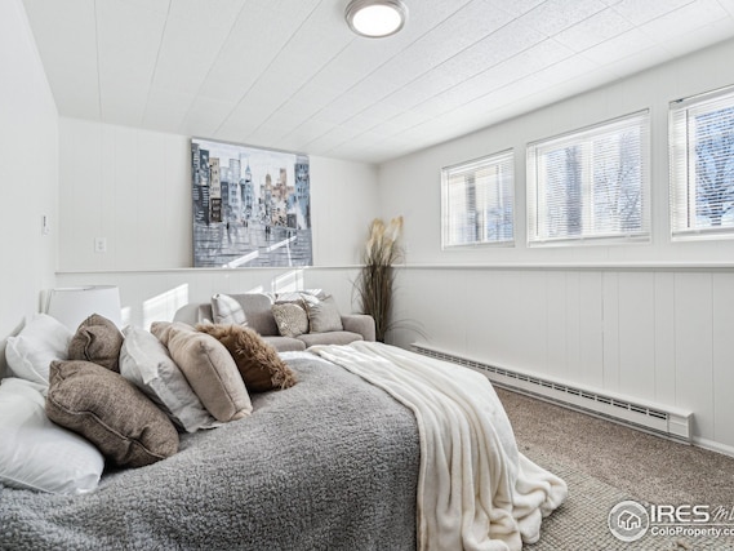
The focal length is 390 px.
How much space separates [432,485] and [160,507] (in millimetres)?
836

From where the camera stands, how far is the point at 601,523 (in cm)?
158

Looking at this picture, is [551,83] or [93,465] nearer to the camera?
[93,465]

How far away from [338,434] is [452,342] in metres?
2.80

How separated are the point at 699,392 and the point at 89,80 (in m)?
4.21

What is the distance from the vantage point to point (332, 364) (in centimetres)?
194

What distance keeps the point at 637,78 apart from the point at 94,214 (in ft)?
13.8

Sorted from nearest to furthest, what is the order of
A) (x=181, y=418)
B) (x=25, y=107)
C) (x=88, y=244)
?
1. (x=181, y=418)
2. (x=25, y=107)
3. (x=88, y=244)

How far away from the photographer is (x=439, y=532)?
1300 millimetres

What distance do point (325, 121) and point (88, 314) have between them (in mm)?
2323

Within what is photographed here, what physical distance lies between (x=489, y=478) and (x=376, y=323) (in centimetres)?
301

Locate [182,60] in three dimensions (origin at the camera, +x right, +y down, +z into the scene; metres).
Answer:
(-1.10, -1.28, 2.29)

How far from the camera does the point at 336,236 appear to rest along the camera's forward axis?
4.60 m

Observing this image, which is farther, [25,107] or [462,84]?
[462,84]

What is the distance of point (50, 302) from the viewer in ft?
7.25

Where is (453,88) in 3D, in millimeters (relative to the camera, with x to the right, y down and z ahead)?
(608, -1325, 2801)

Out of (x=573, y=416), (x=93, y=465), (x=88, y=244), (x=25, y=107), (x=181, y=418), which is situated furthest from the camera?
(x=88, y=244)

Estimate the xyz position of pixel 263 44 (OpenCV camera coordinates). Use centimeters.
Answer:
(-58, -129, 216)

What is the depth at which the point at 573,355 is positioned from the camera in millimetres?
2897

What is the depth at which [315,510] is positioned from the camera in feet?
3.56

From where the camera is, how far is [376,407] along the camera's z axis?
1.39m

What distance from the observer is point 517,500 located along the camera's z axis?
4.97ft

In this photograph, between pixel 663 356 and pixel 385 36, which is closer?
pixel 385 36
